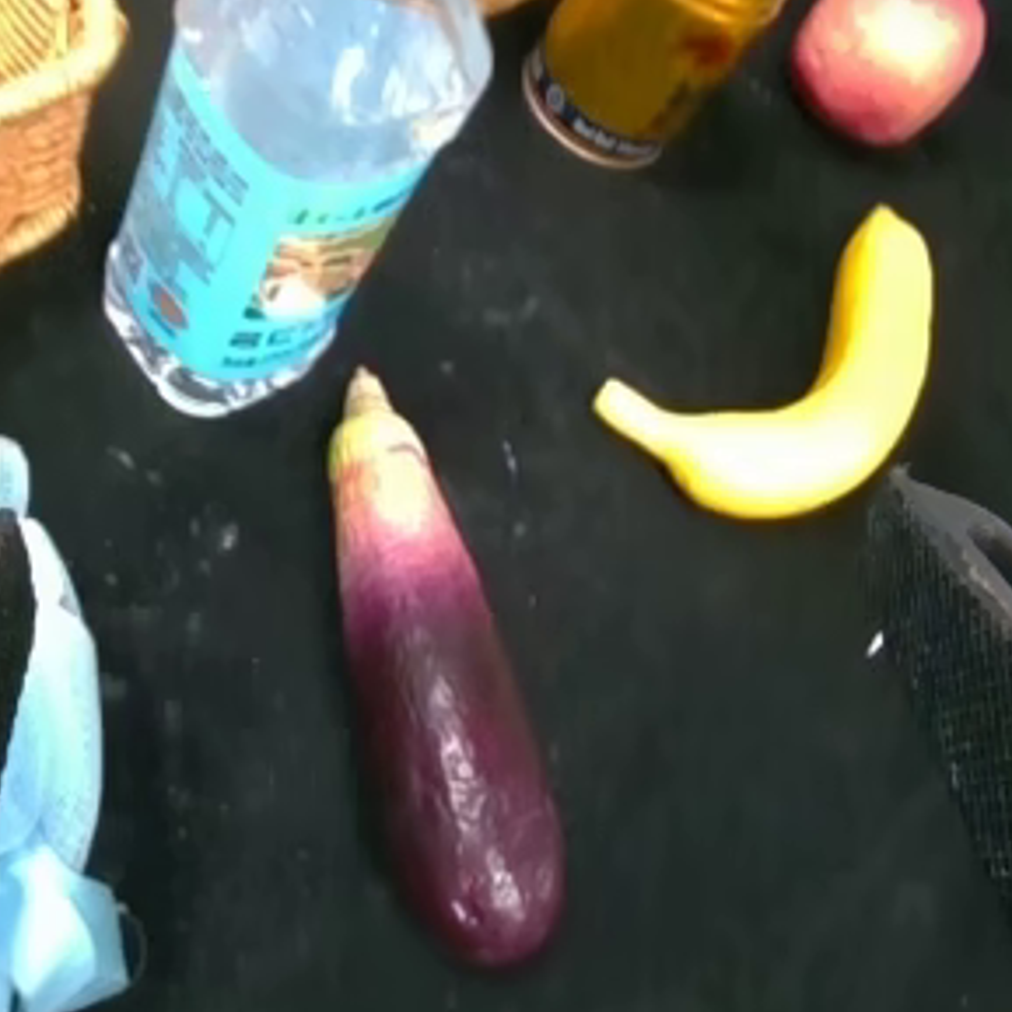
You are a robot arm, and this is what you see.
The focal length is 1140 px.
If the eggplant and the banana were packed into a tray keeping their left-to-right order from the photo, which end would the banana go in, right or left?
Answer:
right
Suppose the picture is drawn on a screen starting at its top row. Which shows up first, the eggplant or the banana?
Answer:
the banana
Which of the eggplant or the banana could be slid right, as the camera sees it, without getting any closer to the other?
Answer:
the banana
